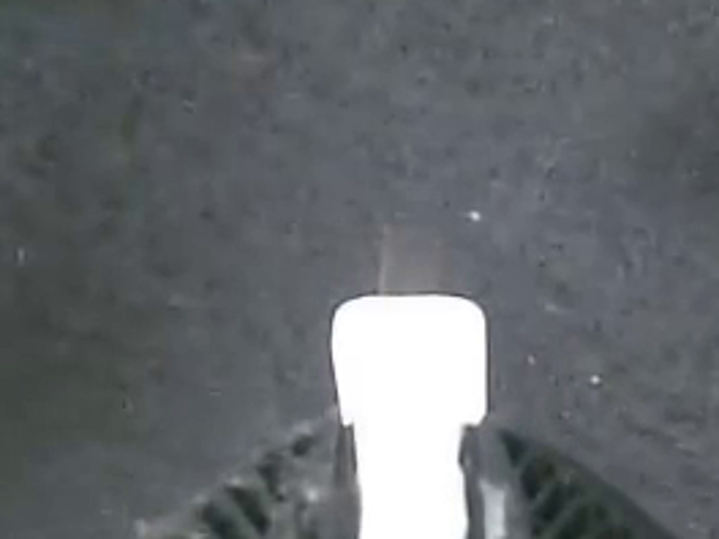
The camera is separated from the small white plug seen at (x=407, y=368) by 12.5 centimeters.
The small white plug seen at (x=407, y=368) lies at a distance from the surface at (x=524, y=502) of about 1.9 centimeters.
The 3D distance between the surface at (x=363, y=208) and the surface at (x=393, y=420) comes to 5.7 centimeters.
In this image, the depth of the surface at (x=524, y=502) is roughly 11.6 centimeters.
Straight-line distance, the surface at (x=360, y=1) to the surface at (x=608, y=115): 3.6 centimeters.
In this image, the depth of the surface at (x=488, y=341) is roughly 18.6 centimeters.
